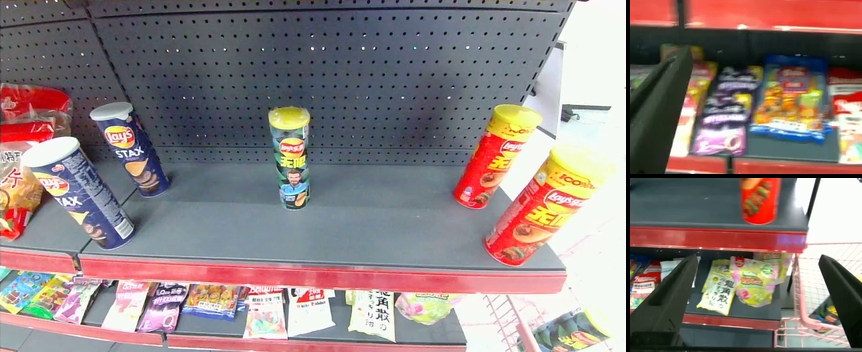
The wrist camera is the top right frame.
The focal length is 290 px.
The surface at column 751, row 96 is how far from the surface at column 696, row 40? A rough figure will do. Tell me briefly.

Close to 22 cm.

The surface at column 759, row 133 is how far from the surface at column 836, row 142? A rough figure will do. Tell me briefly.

Close to 17 cm.

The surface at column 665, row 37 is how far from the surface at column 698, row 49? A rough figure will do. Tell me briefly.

Close to 9 cm.

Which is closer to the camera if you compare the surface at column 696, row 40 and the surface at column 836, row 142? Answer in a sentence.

The surface at column 836, row 142 is nearer the lens.

